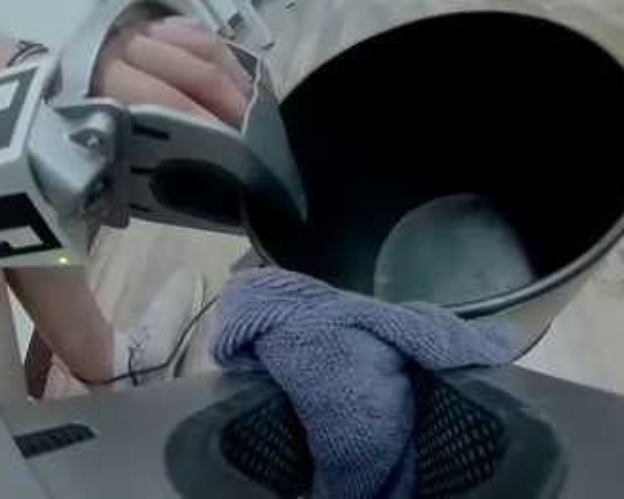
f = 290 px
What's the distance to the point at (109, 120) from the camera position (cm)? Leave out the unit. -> 9.9
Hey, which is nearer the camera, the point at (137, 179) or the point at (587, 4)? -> point at (137, 179)
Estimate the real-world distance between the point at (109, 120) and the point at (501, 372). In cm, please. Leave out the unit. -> 16.7
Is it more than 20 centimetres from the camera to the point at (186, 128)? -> no
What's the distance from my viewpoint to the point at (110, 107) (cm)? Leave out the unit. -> 9.7
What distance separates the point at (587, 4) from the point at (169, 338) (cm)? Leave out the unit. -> 118.9
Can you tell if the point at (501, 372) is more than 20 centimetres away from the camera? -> no
